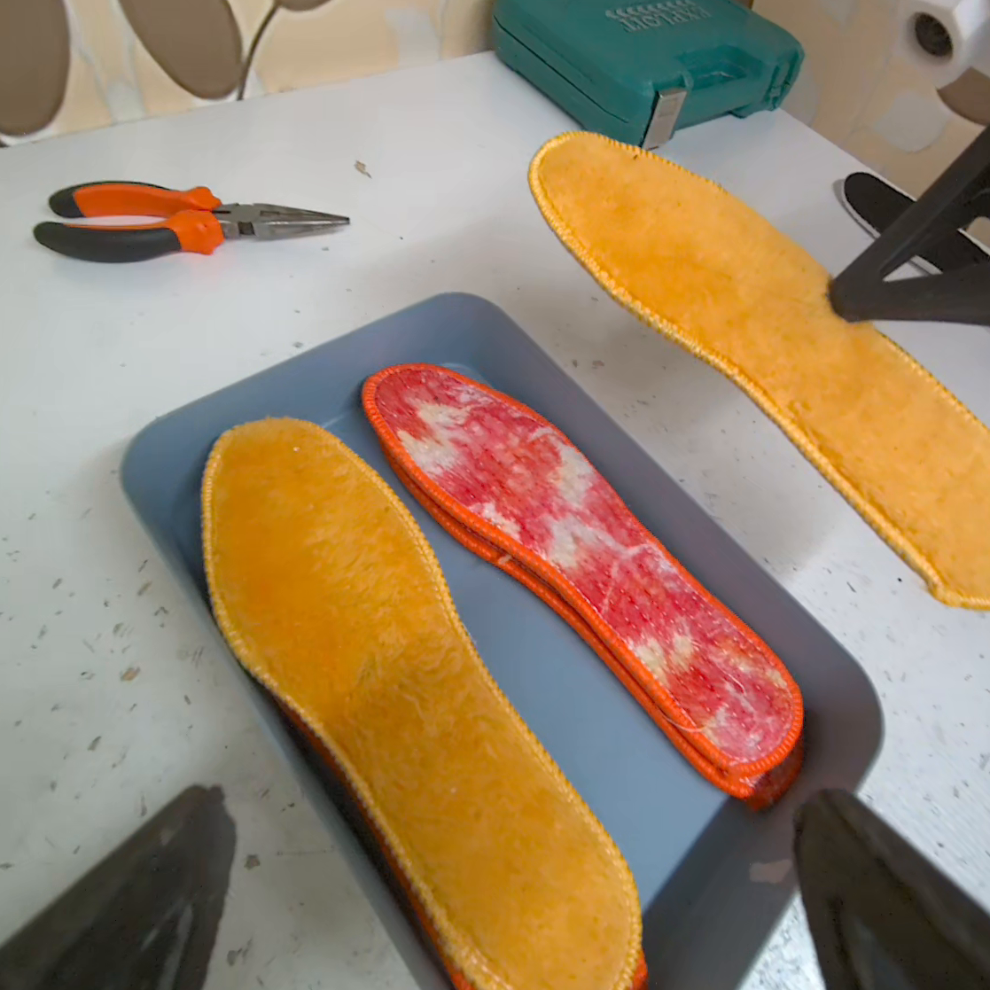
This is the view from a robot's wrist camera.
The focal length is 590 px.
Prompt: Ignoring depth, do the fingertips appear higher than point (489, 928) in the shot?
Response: Yes.

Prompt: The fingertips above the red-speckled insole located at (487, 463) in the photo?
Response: No.

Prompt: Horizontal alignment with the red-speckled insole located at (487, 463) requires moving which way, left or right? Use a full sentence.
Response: Compared with the jaws, the red-speckled insole located at (487, 463) is off to the left.

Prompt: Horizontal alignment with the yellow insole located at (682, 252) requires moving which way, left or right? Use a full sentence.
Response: Compared with the jaws, the yellow insole located at (682, 252) is off to the right.

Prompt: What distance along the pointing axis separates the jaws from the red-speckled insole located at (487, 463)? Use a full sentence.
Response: The forward distance from the fingertips along the approach axis to the red-speckled insole located at (487, 463) is 7.4 in.

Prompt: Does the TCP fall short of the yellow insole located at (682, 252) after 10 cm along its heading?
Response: Yes

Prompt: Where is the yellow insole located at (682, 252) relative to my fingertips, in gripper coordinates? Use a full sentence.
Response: The hand-frame displacement from the fingertips to the yellow insole located at (682, 252) is 2.6 in right, 2.3 in up and 7.4 in forward.

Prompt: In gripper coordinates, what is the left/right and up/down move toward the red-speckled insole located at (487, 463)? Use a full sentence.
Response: To line the gripper up with the red-speckled insole located at (487, 463) in its own frame, it should move 0.5 in left and 1.2 in down.

